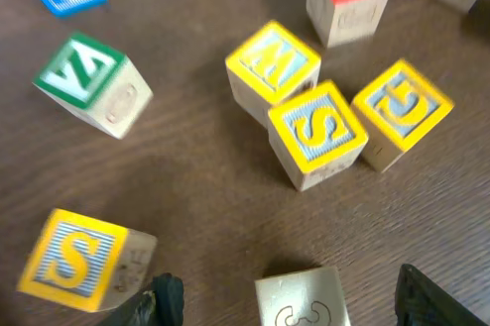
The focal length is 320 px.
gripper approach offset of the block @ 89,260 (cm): 2.0
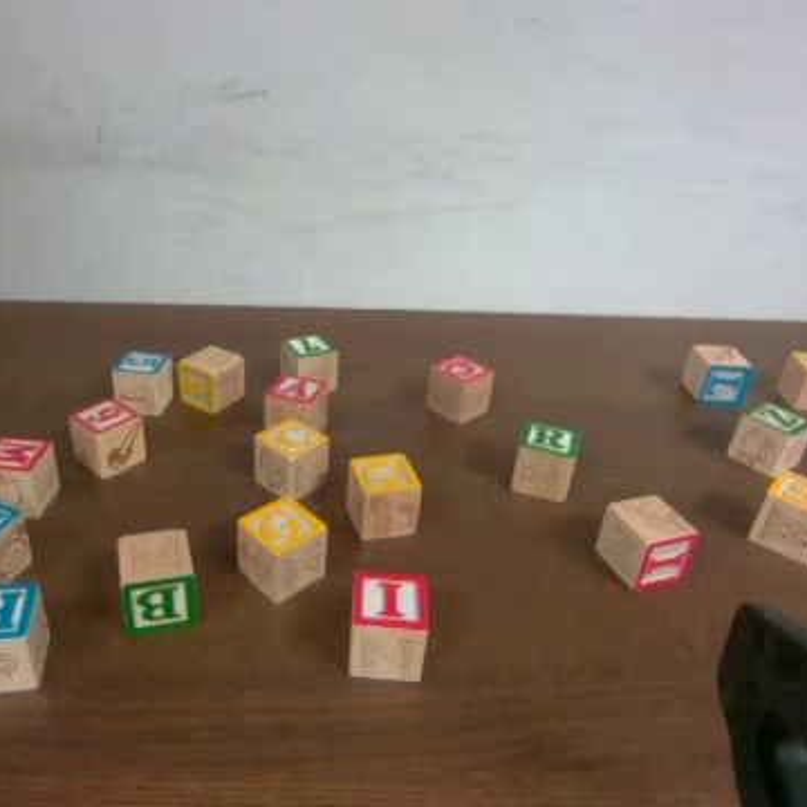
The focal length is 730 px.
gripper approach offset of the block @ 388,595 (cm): 16.0
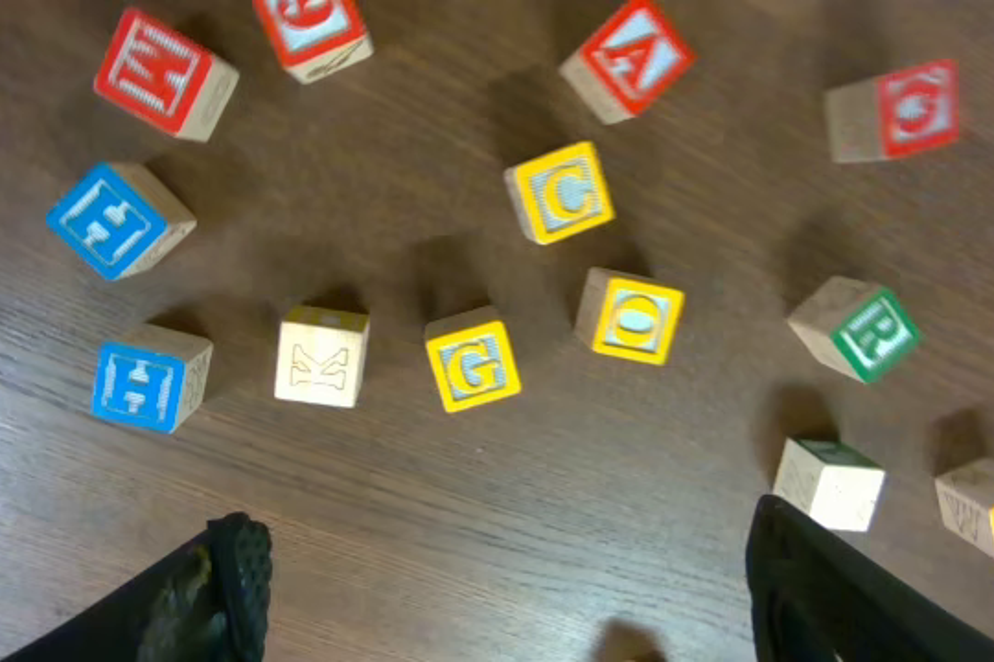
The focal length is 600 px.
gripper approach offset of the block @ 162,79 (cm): 14.3
